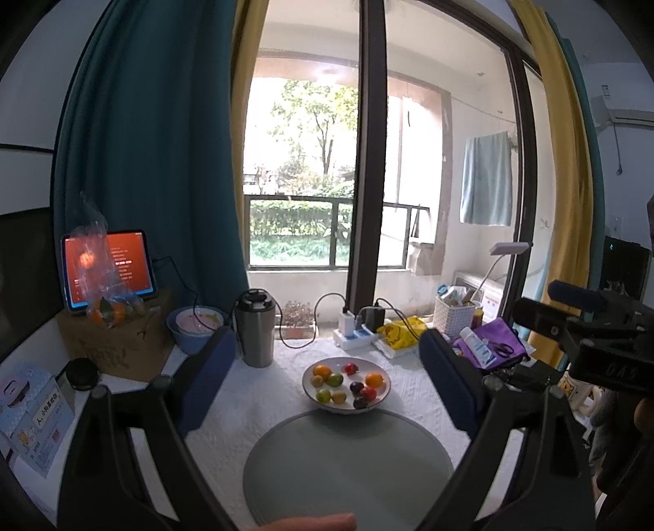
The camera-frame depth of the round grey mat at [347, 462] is 28.9 cm.
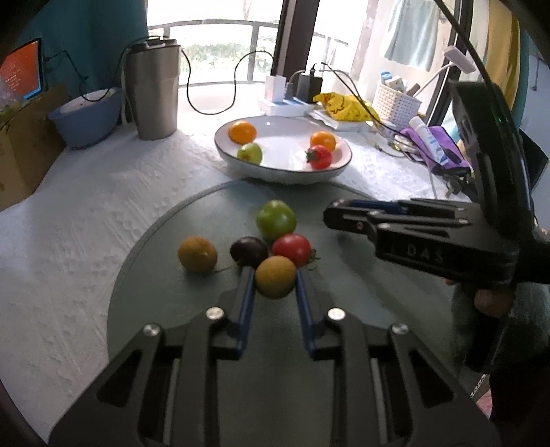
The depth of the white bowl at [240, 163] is 20.0 cm.
